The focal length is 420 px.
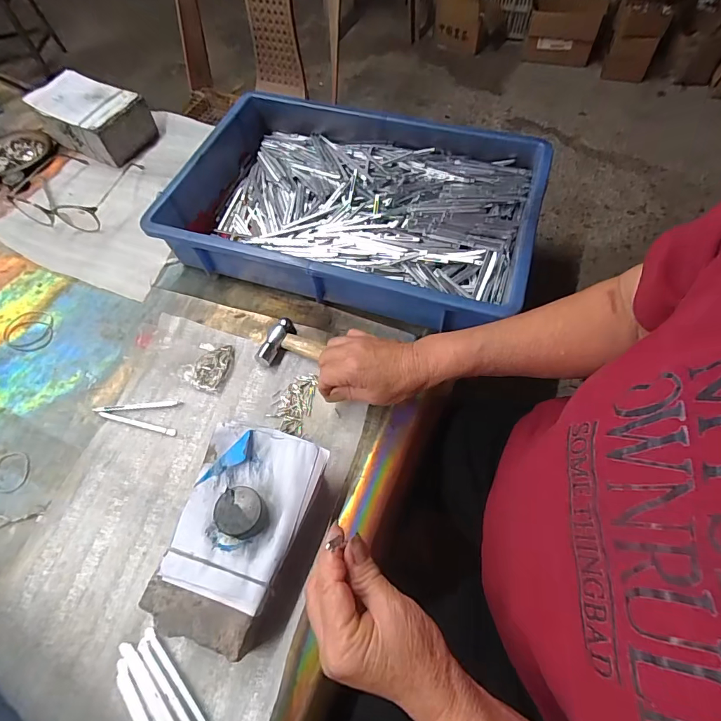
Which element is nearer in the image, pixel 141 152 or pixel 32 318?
pixel 32 318

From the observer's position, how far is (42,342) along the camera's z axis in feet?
1.619

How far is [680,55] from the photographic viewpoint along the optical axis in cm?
134.4

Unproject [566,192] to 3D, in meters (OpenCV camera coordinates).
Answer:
(0.617, -0.503, 1.271)

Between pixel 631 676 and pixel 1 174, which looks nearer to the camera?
pixel 631 676

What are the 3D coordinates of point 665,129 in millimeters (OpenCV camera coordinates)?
(940, -711, 1305)

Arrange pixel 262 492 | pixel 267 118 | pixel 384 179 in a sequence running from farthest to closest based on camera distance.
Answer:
pixel 267 118, pixel 384 179, pixel 262 492

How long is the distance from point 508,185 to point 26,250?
2.044 ft

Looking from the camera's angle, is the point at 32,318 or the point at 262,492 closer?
the point at 262,492

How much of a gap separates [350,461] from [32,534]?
29.6 centimetres

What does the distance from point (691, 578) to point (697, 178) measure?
148.7 centimetres

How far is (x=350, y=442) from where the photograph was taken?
0.428m

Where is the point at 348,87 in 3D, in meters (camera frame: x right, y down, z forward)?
(-0.044, -1.039, 1.613)

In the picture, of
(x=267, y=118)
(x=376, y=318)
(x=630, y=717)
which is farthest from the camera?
(x=267, y=118)

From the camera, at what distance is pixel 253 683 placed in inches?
12.89

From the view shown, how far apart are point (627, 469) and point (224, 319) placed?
42.9 centimetres

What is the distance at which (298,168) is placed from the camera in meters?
0.592

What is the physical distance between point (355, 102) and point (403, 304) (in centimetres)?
151.3

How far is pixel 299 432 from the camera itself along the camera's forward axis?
43.9 cm

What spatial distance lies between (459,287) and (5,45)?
2.221m

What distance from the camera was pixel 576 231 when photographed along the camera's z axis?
1212mm

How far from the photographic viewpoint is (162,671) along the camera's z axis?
0.331m

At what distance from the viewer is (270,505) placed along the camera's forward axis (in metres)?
0.361
